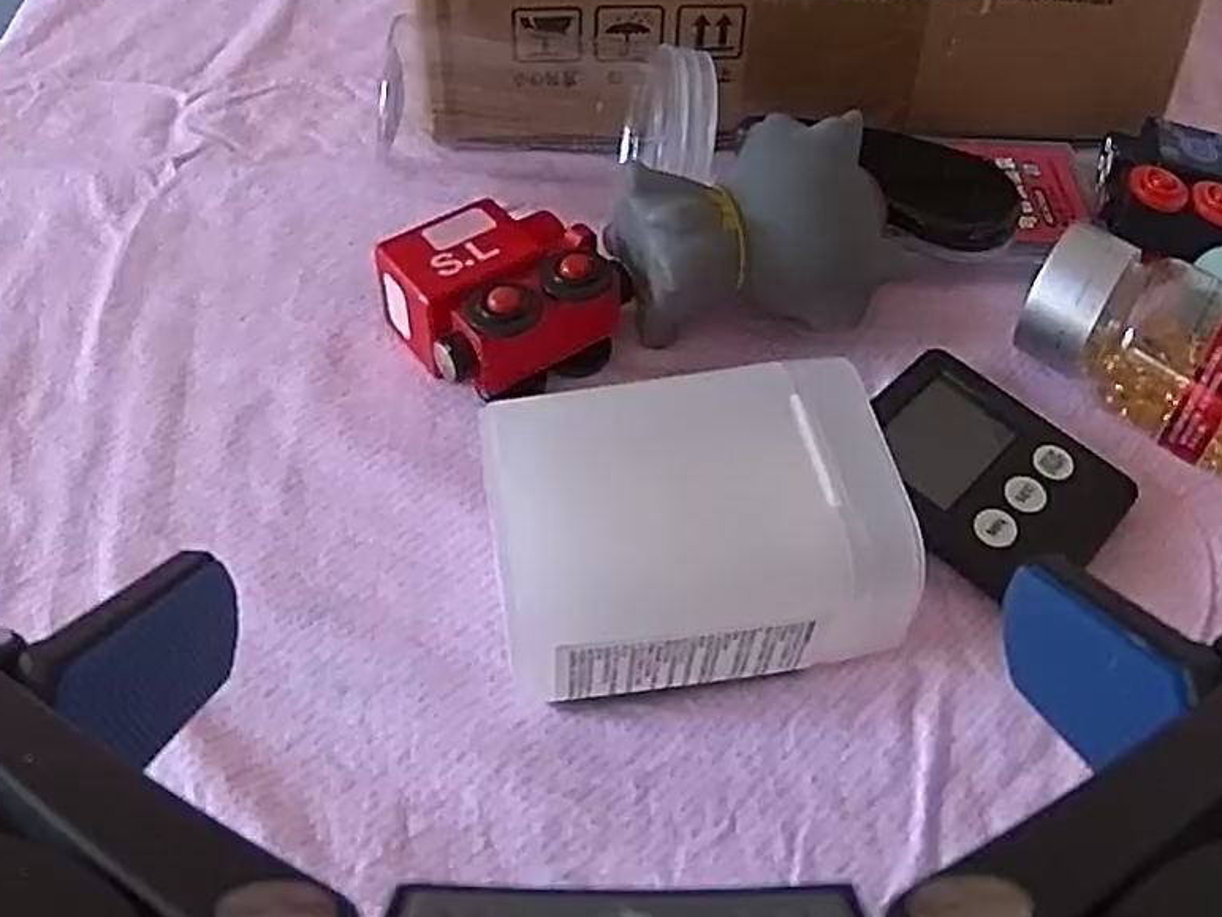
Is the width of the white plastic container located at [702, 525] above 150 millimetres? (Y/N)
N

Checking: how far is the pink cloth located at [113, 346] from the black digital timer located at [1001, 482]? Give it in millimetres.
That's roughly 239 millimetres.

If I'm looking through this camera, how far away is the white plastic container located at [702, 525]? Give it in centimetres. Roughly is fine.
Its depth is about 23 centimetres.

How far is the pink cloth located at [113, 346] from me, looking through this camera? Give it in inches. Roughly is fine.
The depth is 12 inches.

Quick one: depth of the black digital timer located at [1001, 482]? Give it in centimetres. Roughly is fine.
28 centimetres.

